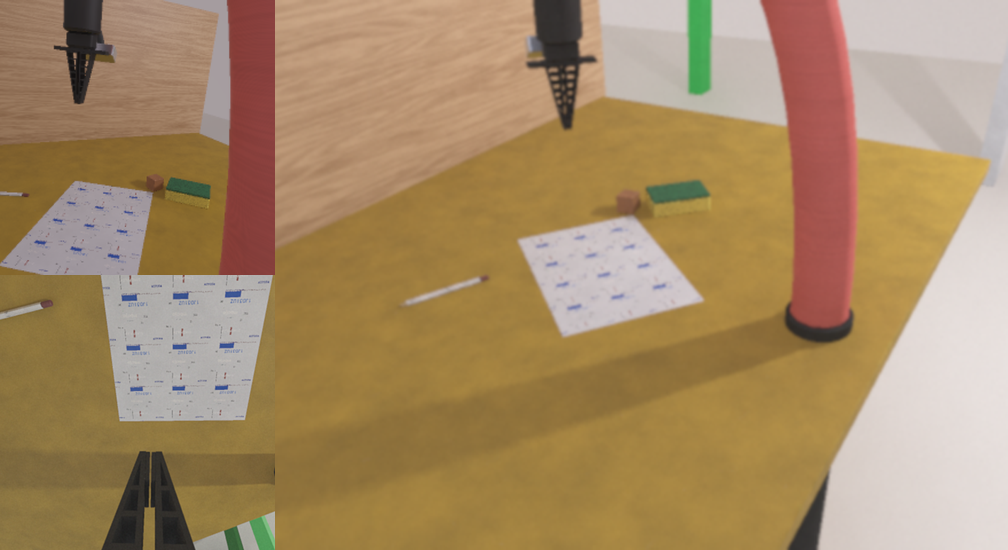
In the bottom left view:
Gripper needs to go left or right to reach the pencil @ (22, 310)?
Left, judging by the image.

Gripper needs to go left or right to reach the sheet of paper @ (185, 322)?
Right, judging by the image.

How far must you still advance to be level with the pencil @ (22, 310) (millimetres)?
Approx. 235 millimetres.

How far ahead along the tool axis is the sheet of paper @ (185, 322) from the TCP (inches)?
It's 9.3 inches.

